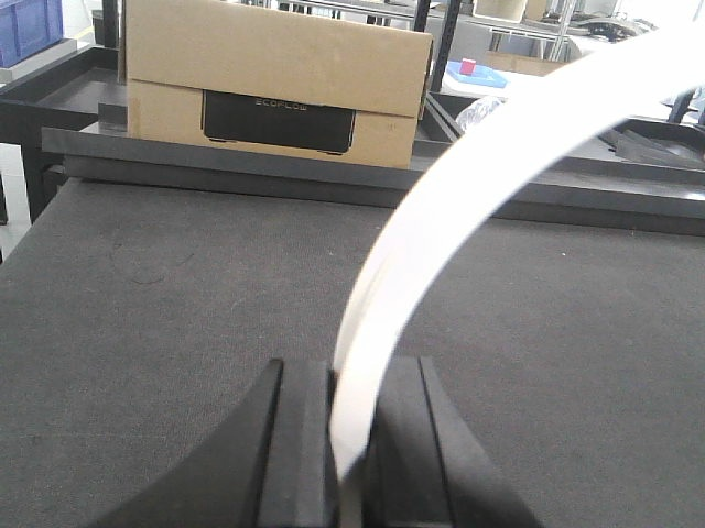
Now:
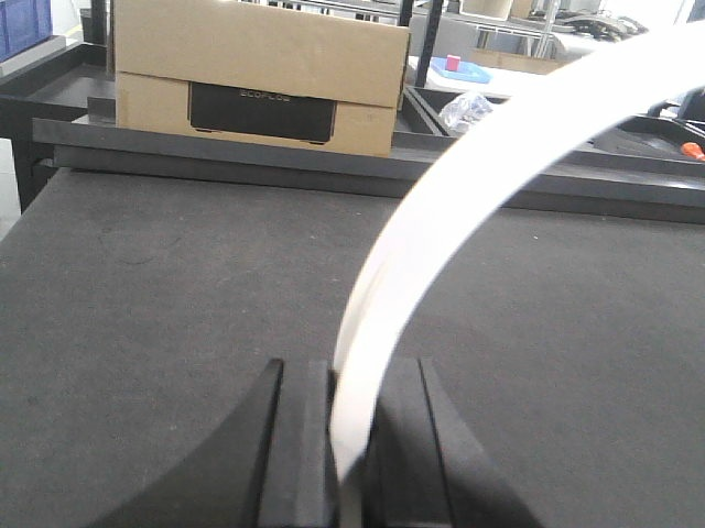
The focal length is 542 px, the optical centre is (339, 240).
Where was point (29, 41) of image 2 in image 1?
[39, 44]
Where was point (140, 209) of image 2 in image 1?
[151, 223]
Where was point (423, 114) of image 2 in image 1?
[440, 121]
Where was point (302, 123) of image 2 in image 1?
[319, 133]
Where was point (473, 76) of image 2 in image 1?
[488, 80]
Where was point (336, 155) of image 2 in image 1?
[354, 166]
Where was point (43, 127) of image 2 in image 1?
[52, 136]
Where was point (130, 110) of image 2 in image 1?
[142, 119]
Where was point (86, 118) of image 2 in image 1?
[96, 125]
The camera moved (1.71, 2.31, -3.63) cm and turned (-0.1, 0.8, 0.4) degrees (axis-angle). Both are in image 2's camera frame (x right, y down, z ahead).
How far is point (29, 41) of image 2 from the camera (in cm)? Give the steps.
In image 1: (39, 44)
Lens distortion: small
With the camera's turn undone = (39, 44) rotated by (0.1, -0.8, -0.4) degrees = (27, 44)
Disparity in y = 44 - 41 = 3 px, too small to triangulate
Depth by eye ≈ 148.5 cm
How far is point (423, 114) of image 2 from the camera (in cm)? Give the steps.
In image 1: (440, 121)
Lens distortion: small
With the camera's turn undone = (440, 121) rotated by (0.1, -0.8, -0.4) degrees = (431, 120)
Disparity in x = 431 - 423 = 8 px, too small to triangulate
Depth by eye ≈ 164.1 cm
